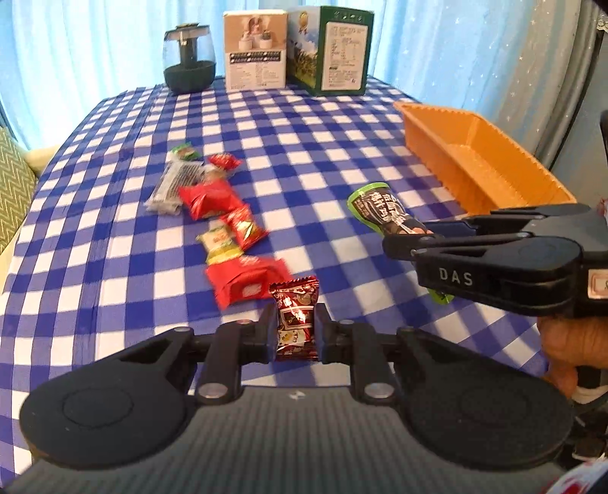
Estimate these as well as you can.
Work out which of the small dark red candy packet @ [297, 317] and the beige box @ [255, 49] is closer to the camera.
=> Closer: the small dark red candy packet
Measure how far the green box @ [331, 49] and the small dark red candy packet @ [297, 317] are from each other. No need to be exact.
=> I'd say 54cm.
Check whether the point at [414, 469] lies at a greater depth than the green box @ [331, 49]. True or false?
=> false
The point at [338, 410] is how far from the camera? No need to be exact.
=> Roughly 5cm from the viewpoint.
In this image, which is closer: the point at [428, 275] or the point at [128, 242]?
=> Closer: the point at [428, 275]
i need the depth for the point at [267, 340]
No need to be exact.
=> Looks like 9cm.
Determine whether the point at [378, 306] is located at a distance greater than 50cm from the camera. True or false?
=> false
Find the distance between the beige box @ [255, 49] and the point at [338, 410]. No need to be exact.
=> Around 64cm.
